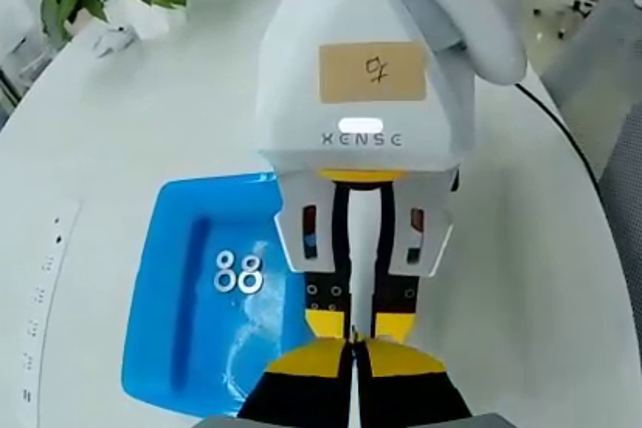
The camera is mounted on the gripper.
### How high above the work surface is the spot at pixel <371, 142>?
It's 173 mm up.

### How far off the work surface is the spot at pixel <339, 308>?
It's 64 mm up.

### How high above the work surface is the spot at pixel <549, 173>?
Its height is 0 mm.

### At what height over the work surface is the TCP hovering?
The drop is 103 mm.

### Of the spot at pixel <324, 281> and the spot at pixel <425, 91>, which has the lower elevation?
It's the spot at pixel <324, 281>.

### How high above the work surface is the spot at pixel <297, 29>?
Its height is 189 mm.

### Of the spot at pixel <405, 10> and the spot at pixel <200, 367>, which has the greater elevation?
The spot at pixel <405, 10> is higher.

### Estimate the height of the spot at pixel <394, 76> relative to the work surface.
It's 183 mm up.

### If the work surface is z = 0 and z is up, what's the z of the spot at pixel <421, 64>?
Its height is 184 mm.

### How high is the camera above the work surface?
It's 231 mm up.

